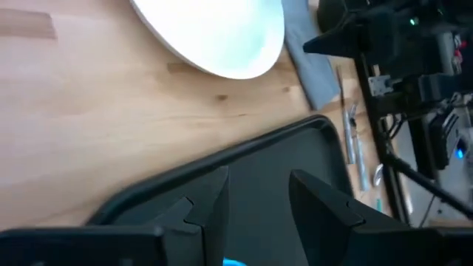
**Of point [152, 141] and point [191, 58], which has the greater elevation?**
point [191, 58]

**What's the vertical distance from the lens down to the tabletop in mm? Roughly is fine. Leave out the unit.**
244

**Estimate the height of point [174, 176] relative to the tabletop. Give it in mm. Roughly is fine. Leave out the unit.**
15

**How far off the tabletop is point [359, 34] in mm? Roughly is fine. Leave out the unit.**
135

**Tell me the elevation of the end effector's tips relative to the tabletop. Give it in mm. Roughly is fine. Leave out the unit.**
166

